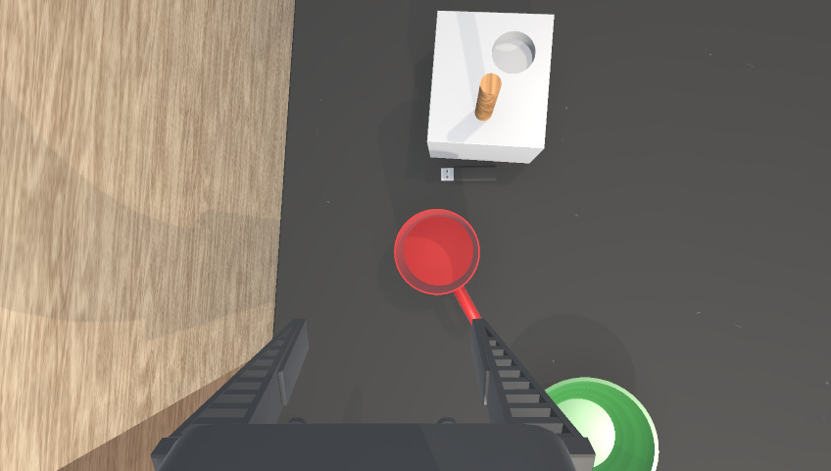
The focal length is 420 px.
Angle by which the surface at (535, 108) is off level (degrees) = 0
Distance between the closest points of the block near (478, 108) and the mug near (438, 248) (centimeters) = 5.5
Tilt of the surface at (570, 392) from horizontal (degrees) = 42
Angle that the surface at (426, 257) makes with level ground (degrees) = 0
